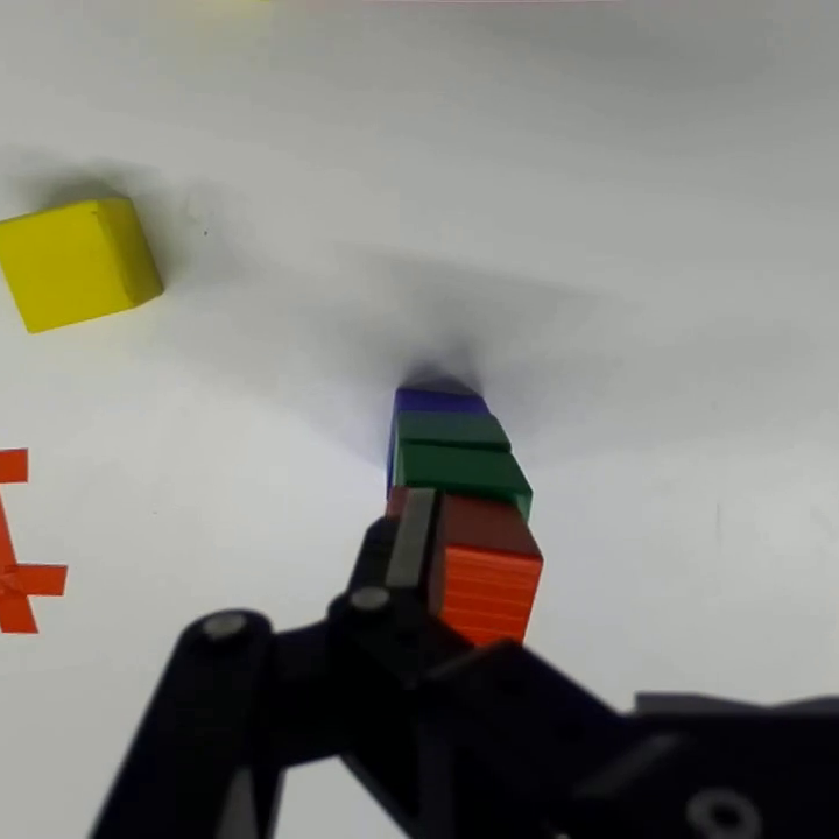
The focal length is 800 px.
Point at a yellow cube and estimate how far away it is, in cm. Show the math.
Pixel: (69, 248)
Edges: (61, 208), (89, 319)
Span in the image = √((89 - 61)² + (319 - 208)²) = 114 px
True span ≈ 4.9 cm
Distance from the camera = focal length × true span / span in the image = 800 × 4.9 / 114 = 34.4 cm
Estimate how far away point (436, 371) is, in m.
0.441
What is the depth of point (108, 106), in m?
0.385
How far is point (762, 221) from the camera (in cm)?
44.6
